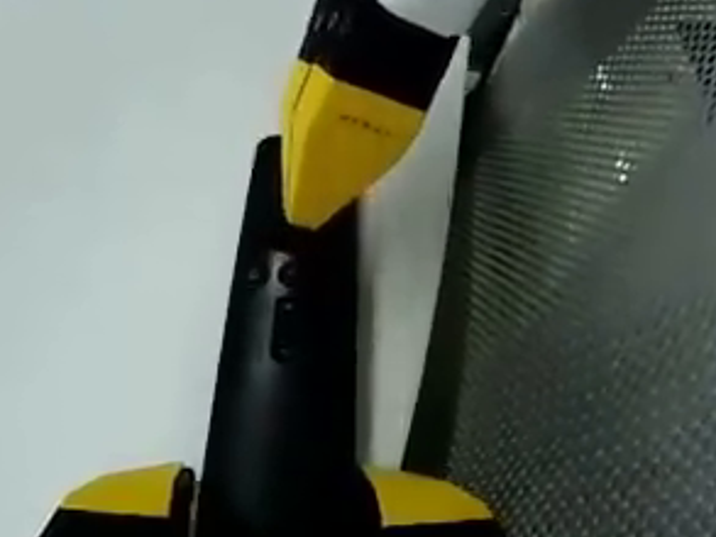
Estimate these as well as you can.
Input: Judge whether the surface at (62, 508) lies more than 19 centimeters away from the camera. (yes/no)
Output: no
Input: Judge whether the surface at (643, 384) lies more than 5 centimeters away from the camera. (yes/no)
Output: yes
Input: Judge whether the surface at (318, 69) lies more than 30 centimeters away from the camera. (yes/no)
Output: no
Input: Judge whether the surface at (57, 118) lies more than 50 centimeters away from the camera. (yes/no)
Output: no
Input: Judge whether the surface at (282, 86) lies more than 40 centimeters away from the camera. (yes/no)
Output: no
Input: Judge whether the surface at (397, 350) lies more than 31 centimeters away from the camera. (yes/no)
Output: no
